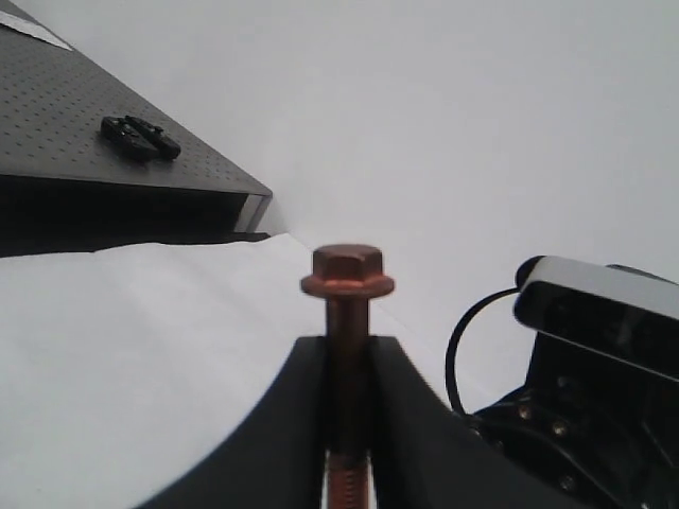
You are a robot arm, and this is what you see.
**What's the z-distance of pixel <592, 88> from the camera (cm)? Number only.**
64.3

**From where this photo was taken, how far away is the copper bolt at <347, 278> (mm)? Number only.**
106

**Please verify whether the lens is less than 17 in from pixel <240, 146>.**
No.

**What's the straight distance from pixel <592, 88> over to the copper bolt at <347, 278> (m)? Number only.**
0.644

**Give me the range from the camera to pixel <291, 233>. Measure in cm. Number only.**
86.8

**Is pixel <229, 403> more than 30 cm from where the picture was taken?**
Yes.

